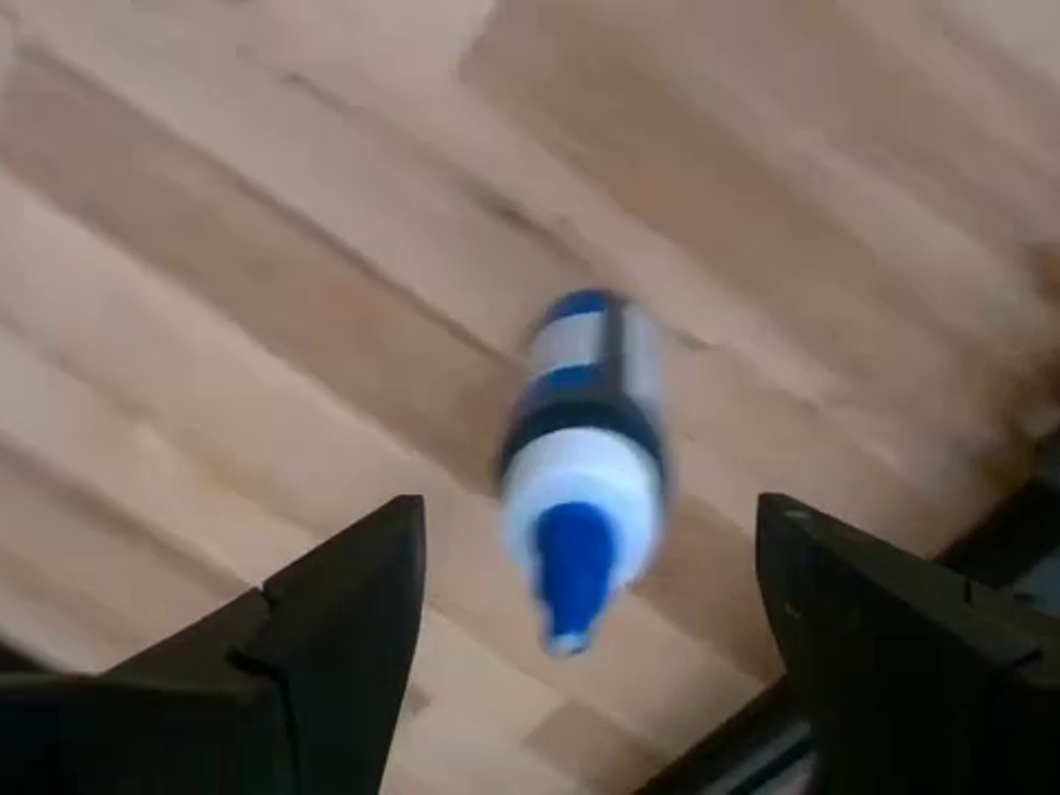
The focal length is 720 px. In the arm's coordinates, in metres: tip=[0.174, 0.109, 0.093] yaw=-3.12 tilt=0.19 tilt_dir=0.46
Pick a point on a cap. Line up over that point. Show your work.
Cap: at (575, 542)
Spot straight below the gripper: (599, 483)
Error right in the image ≈ -0.003 m
Error up in the image ≈ -0.007 m
Image right, in the arm's axes = (cos(yaw), sin(yaw)) = (cos(-3.12), sin(-3.12)) = (-1.000, -0.022)
Image up, in the arm's axes = (-sin(yaw), cos(yaw)) = (0.022, -1.000)
Move = error right * image right + error up * image up = -0.003 * (-1.000, -0.022) + (-0.007) * (0.022, -1.000) = (0.003, 0.007) m
Target = tip + move = (0.174, 0.109) + (0.003, 0.007) = (0.177, 0.116) m
Length of the move = sqrt(0.003^2 + 0.007^2) = 0.008 m
Already lined up (within 0.02 m)? 0.008 < 0.02, so yes
